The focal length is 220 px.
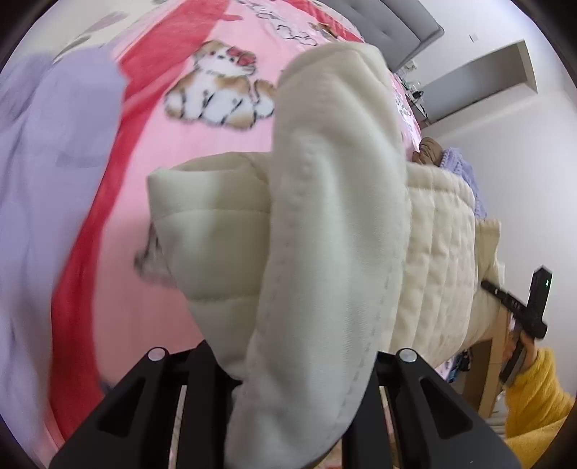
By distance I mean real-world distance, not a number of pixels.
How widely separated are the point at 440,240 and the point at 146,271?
0.297m

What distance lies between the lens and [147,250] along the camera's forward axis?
20.3 centimetres

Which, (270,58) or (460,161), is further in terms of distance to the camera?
(460,161)

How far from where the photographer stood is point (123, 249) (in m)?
0.188

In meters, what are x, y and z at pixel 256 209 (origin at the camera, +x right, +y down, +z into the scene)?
(-0.010, -0.011, 0.074)

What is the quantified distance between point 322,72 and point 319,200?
47 millimetres

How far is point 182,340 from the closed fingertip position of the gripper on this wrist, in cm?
14.8

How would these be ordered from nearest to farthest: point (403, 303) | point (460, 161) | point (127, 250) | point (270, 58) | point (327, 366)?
1. point (327, 366)
2. point (403, 303)
3. point (127, 250)
4. point (270, 58)
5. point (460, 161)

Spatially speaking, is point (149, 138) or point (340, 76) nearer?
point (340, 76)

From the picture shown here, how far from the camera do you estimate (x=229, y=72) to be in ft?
1.014

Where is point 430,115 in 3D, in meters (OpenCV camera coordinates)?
(2.447, -2.141, 2.689)

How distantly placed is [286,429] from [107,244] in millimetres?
236

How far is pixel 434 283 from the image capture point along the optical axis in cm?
17.2

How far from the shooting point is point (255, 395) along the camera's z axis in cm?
4.9

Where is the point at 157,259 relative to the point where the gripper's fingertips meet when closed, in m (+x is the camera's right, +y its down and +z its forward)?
(-0.135, -0.018, 0.077)

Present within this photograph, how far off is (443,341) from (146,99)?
1.557 ft

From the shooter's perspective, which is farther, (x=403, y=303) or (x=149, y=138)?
(x=149, y=138)

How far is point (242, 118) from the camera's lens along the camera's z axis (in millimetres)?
306

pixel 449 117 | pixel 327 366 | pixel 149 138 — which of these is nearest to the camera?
pixel 327 366

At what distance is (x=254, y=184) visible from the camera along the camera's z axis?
0.251ft

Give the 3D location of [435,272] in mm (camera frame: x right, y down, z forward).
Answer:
(141, 28, 174)

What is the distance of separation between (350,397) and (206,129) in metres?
0.324

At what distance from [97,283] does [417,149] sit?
1.143 metres

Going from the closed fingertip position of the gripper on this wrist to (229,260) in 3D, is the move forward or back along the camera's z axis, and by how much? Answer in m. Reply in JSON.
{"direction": "back", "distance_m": 0.061}

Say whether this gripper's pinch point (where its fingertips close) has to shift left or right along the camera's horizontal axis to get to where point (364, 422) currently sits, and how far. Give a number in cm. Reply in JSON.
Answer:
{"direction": "right", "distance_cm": 2.2}

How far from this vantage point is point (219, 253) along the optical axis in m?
0.069

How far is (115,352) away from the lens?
157 mm
